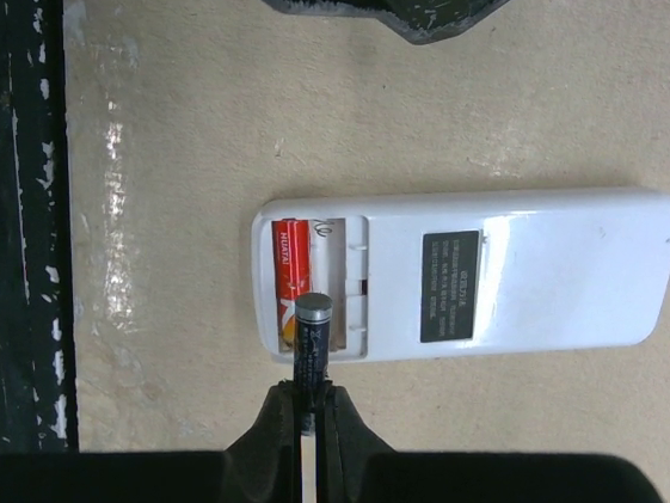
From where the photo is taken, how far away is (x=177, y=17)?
14.3cm

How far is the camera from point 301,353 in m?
0.14

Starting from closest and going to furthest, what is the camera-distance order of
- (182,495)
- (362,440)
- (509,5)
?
1. (182,495)
2. (362,440)
3. (509,5)

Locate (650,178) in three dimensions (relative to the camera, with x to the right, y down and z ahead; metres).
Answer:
(0.105, -0.024, 0.175)

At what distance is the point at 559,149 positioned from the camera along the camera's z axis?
0.17m

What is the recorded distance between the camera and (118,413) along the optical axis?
189 mm

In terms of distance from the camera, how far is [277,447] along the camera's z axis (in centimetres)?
7.6

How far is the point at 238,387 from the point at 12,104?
11.7 cm

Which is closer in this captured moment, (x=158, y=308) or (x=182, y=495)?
(x=182, y=495)

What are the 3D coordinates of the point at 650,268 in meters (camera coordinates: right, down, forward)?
(0.100, 0.005, 0.168)

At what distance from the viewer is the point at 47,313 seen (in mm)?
169

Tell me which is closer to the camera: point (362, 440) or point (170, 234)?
point (362, 440)

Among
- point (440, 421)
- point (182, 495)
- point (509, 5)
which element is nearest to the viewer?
point (182, 495)

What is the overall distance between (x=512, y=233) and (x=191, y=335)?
0.367ft

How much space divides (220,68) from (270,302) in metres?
0.07

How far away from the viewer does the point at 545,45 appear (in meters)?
0.16

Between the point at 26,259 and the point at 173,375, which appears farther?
the point at 173,375

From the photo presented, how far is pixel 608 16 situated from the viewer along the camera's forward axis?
0.507ft

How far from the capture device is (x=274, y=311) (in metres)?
0.17

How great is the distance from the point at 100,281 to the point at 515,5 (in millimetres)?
154

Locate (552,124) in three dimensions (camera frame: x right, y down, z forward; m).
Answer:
(0.068, -0.040, 0.165)

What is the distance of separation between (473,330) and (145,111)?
0.12m

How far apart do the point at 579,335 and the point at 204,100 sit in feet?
0.47
